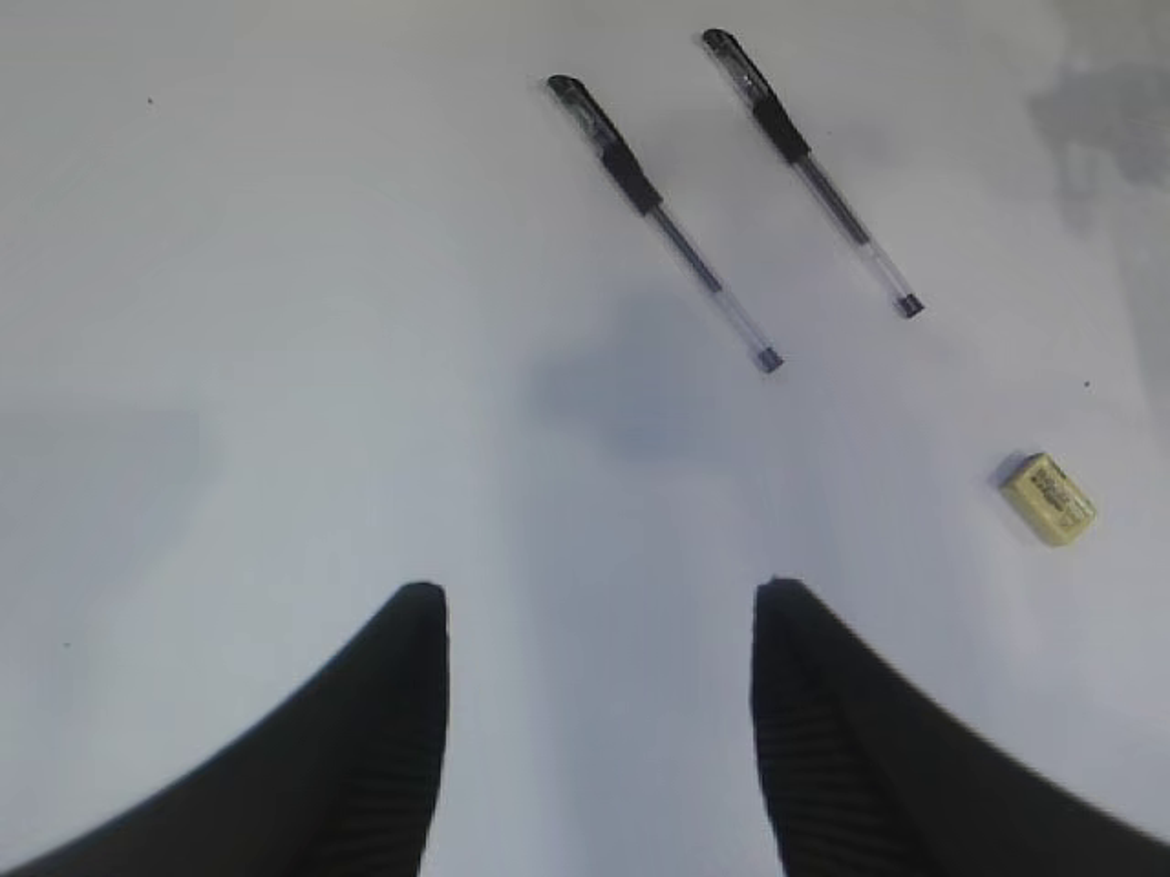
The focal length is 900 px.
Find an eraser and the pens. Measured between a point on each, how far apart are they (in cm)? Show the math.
Eraser: at (1052, 499), depth ≈ 36.6 cm
Pens: at (668, 220), depth ≈ 37.1 cm
Offset in the image plane ≈ 19.2 cm
Depth offset = 37.1 - 36.6 = 0.5 cm
Straight-line distance = √(offset in the image plane² + depth offset²) = √(19.2² + 0.5²) = 19.2 cm
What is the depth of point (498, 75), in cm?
37.4
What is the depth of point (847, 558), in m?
0.356
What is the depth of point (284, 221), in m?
0.345
